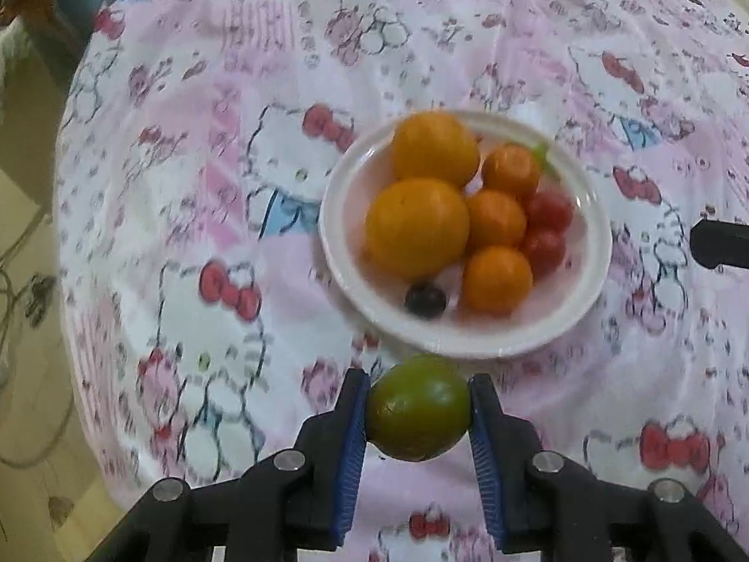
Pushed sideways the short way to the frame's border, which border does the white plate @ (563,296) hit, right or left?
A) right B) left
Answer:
A
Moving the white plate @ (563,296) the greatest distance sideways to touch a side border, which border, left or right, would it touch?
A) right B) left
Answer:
B
